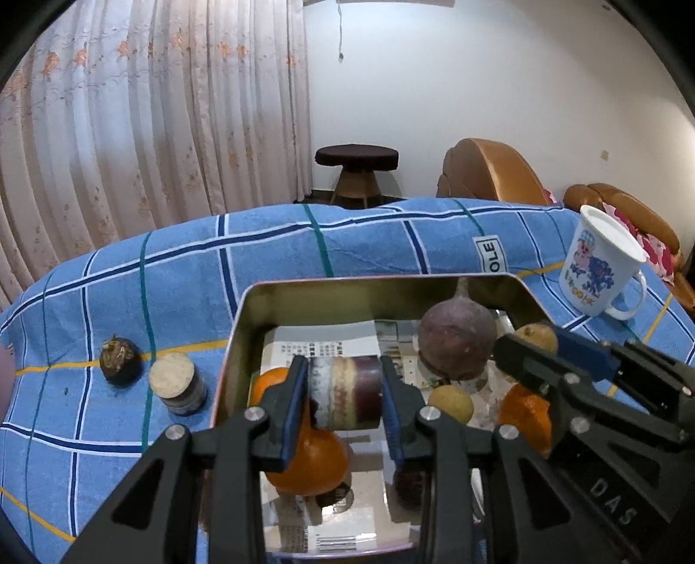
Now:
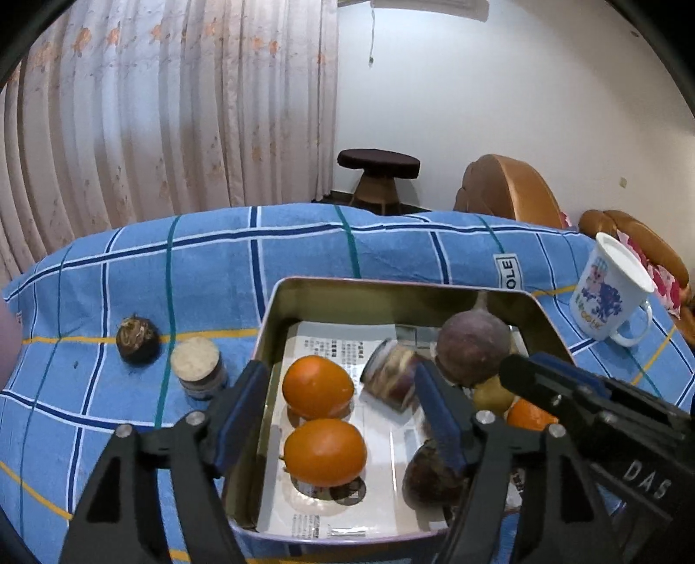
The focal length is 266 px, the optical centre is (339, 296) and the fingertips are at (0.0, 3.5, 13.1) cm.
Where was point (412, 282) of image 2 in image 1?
[388, 275]
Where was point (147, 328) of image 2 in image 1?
[126, 349]
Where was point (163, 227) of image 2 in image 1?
[135, 245]
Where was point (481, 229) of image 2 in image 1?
[458, 213]
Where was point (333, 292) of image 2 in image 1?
[306, 294]
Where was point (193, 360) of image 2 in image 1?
[170, 377]
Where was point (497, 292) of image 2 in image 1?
[479, 276]
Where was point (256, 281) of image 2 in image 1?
[228, 290]
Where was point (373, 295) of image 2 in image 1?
[349, 292]
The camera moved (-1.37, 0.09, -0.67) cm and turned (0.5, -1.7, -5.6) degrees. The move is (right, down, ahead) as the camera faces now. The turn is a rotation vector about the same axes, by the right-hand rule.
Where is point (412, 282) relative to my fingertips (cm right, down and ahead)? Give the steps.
Match in image 1: (388, 275)
Lens distortion: too large to triangulate
Depth by eye: about 17.7 cm
Right of the camera: about 5.0 cm
Down from the camera: about -1.0 cm
From the fingertips = (right, down, depth) - fingertips = (5.0, -1.0, 17.7) - (0.0, 3.5, 13.1) = (5.0, -4.5, 4.6) cm
Between the fingers? no
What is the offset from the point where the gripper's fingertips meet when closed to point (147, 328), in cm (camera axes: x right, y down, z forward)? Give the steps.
Match in image 1: (126, 349)
Lens distortion: too large to triangulate
Depth by eye: about 16.2 cm
Right of the camera: about -14.6 cm
Down from the camera: about 2.4 cm
From the fingertips = (right, down, depth) - fingertips = (-14.6, 2.4, 16.2) - (0.0, 3.5, 13.1) = (-14.6, -1.1, 3.1) cm
Between the fingers? no
